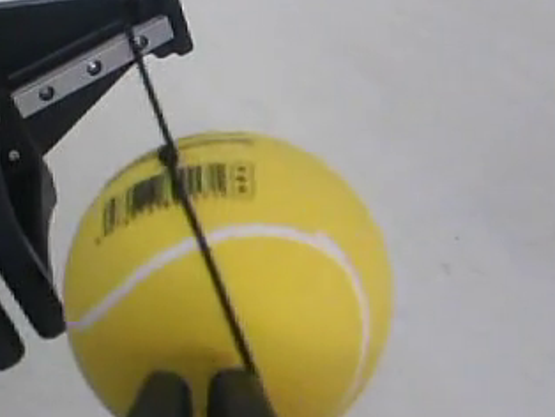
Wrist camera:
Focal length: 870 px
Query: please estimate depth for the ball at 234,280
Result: 12.2 centimeters.
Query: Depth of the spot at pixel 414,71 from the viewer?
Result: 60.8 centimeters.
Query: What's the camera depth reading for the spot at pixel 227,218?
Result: 12.5 centimeters.
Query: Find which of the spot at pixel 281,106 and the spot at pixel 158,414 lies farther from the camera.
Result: The spot at pixel 281,106.
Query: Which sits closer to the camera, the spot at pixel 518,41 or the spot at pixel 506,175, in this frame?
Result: The spot at pixel 506,175.
